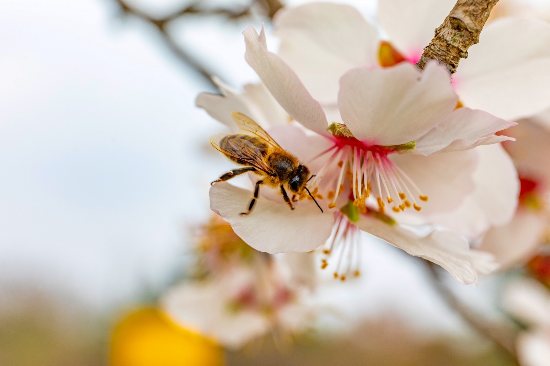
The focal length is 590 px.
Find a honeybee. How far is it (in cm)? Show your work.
Position in the image: (262, 160)
Edge pixels: (219, 133), (322, 209)
Apparent size = sqrt((322 - 219)^2 + (209 - 133)^2) = 128 px
Actual size: about 1.6 cm
Distance from the camera = focal length * actual size / apparent size = 590 * 1.6 / 128 = 7.4 cm
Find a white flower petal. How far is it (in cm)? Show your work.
Position in the image: (434, 249)
Edge pixels: (357, 221), (494, 270)
Apparent size = sqrt((494 - 357)^2 + (270 - 221)^2) = 145 px
Actual size: about 1.6 cm
Distance from the camera = focal length * actual size / apparent size = 590 * 1.6 / 145 = 6.5 cm
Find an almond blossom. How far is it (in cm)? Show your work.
Position in the image: (367, 159)
Edge pixels: (197, 101), (507, 139)
Apparent size = sqrt((507 - 197)^2 + (139 - 101)^2) = 312 px
Actual size: about 3.3 cm
Distance from the camera = focal length * actual size / apparent size = 590 * 3.3 / 312 = 6.2 cm
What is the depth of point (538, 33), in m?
0.069
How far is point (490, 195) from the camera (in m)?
0.076
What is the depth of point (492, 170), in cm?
7.5
